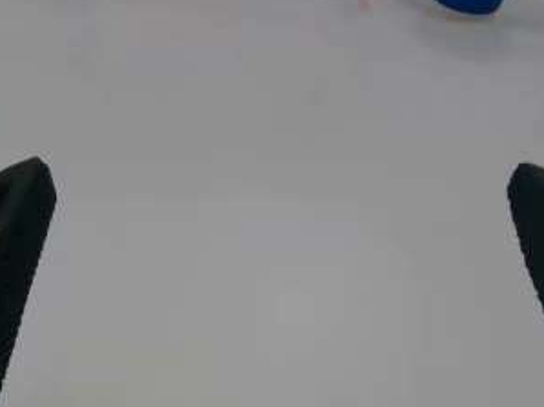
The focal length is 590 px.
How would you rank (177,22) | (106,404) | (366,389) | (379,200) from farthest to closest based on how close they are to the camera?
(177,22)
(379,200)
(366,389)
(106,404)

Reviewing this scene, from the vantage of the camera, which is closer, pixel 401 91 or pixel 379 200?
pixel 379 200

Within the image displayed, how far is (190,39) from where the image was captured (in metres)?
0.43

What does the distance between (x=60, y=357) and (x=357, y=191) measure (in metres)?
0.18

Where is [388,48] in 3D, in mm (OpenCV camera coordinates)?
(89, -120, 461)

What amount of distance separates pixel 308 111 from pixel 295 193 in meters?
0.08

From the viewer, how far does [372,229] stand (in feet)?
1.03

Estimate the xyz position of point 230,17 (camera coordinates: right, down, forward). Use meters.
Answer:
(-0.033, -0.147, 0.464)

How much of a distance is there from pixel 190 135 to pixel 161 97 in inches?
1.70

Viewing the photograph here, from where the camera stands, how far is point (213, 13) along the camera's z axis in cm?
46.7

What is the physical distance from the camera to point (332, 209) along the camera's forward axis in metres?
0.32

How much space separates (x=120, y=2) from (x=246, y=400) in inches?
13.67

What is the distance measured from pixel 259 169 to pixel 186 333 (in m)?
0.12

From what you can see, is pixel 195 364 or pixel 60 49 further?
pixel 60 49

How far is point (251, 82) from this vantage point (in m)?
0.40

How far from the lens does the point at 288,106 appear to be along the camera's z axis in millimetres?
386

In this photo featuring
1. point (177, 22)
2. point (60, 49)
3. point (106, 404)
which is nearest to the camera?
point (106, 404)

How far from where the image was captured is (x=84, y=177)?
0.31 metres

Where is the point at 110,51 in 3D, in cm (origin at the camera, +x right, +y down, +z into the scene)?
(-11.3, -10.6, 40.7)

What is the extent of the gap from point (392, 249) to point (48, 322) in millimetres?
169

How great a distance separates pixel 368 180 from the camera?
34.2cm

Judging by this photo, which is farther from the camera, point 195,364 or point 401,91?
point 401,91

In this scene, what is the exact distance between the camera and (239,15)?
1.539ft
